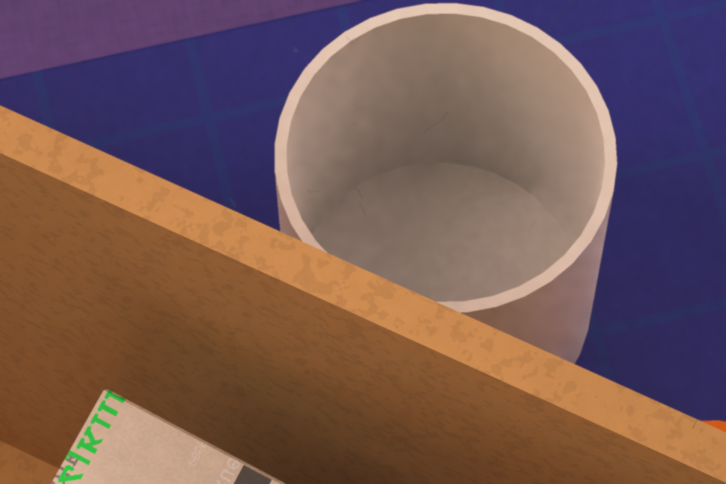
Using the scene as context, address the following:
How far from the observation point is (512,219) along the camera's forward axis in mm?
784

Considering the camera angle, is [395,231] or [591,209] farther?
[395,231]

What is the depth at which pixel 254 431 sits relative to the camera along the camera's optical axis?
640 mm

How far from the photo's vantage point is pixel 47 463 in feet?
2.482

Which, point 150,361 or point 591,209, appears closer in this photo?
point 150,361

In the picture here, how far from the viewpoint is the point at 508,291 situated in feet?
2.219

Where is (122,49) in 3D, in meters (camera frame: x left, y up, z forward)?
(0.138, 0.110, 1.571)

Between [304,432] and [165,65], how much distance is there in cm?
21.4

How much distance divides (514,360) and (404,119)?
23.4 cm

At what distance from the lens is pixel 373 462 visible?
618mm

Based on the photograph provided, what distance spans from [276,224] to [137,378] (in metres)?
0.149

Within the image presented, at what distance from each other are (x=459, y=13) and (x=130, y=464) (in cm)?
18.1

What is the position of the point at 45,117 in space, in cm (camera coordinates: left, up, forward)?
(9.3, 3.6, 80.2)

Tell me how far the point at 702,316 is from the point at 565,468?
0.223 m

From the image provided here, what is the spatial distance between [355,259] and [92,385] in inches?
5.15

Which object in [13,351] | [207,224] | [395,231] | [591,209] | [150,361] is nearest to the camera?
[207,224]

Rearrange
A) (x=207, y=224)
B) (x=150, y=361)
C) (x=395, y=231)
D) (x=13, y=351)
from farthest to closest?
(x=395, y=231) → (x=13, y=351) → (x=150, y=361) → (x=207, y=224)

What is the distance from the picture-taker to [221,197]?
0.792m

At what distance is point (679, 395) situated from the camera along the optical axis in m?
0.766

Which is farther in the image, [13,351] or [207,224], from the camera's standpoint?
[13,351]

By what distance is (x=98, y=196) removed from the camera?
1.806ft

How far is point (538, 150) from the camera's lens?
2.488 feet

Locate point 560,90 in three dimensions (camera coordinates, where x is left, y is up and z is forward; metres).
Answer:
(-0.052, 0.040, 0.716)
